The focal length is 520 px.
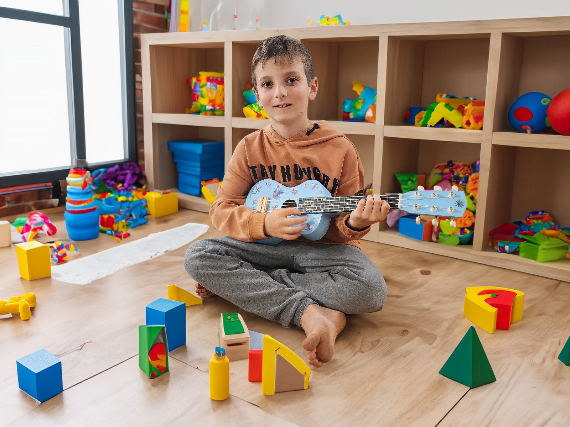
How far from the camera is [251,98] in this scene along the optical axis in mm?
2211

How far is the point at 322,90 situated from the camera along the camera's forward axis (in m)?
2.19

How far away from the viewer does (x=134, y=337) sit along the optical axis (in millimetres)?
1171

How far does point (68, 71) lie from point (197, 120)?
1.96ft

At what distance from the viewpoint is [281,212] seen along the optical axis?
1.24 m

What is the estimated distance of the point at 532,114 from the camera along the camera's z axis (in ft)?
5.37

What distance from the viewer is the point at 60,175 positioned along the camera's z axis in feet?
7.44

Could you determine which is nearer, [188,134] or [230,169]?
[230,169]

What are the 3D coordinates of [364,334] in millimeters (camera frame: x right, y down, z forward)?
(185, 281, 1206)

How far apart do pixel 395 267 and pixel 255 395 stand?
0.86 metres

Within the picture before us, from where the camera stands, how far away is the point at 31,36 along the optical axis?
2.13 metres

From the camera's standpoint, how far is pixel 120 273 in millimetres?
1580

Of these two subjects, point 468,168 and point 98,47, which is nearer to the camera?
point 468,168

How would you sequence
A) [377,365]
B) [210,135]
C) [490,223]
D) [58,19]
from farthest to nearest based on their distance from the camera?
[210,135] > [58,19] > [490,223] > [377,365]

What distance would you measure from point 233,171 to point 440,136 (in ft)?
2.53

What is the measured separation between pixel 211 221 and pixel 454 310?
1162mm

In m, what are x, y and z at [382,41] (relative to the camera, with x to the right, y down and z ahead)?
(0.34, -0.60, 1.82)

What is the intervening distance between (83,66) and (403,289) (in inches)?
69.3

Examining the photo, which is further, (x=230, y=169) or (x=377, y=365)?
(x=230, y=169)

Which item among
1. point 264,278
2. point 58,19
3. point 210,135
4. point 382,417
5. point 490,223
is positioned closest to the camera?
point 382,417

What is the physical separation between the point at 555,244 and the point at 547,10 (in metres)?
0.79

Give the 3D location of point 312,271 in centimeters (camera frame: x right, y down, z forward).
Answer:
(7, 15, 135)

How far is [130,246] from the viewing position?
1.85 metres
